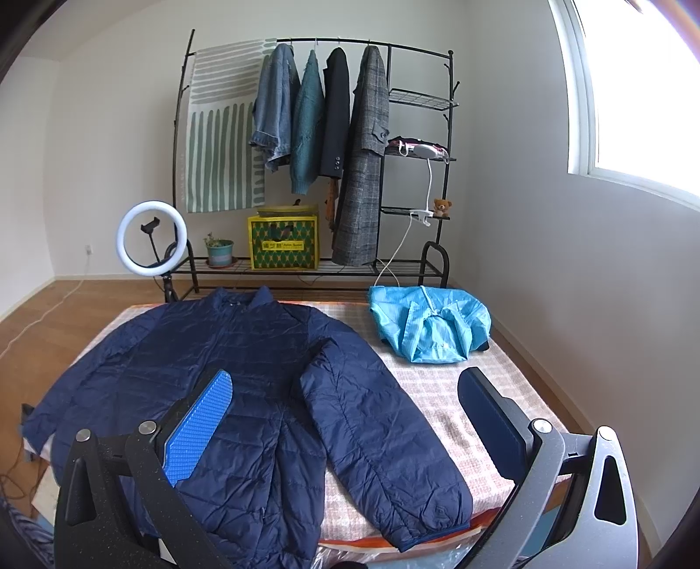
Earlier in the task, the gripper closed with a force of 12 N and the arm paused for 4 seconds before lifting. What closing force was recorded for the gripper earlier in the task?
12 N
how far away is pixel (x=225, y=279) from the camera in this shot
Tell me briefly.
Depth: 163.8 centimetres.
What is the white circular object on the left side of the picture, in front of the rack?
A ring light
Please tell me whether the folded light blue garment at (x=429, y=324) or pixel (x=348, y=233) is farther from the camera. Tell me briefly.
The more distant is pixel (x=348, y=233).
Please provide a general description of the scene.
A quilted navy jacket is spread out on a surface covered with a checked cloth, and a bright blue fabric item lies beside it. Behind them, a black metal rack holds several hanging garments and various small items against a pale wall. A window on the right lets in bright light.
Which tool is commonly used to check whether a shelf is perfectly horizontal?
A spirit level
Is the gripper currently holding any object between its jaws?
No, the jaws are open and nothing is held between them.
